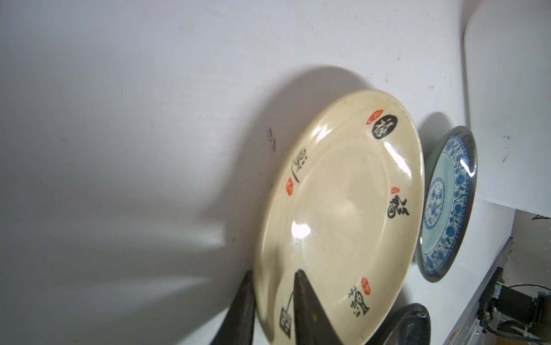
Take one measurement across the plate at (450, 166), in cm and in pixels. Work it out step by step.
Actual size ≈ 15.4 cm
Edge pixels: (439, 279), (455, 127)
Size in pixels = √((455 - 439)² + (279 - 127)²) = 153 px
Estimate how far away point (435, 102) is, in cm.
19.1
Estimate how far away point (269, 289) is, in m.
0.09
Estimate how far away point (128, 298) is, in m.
0.07
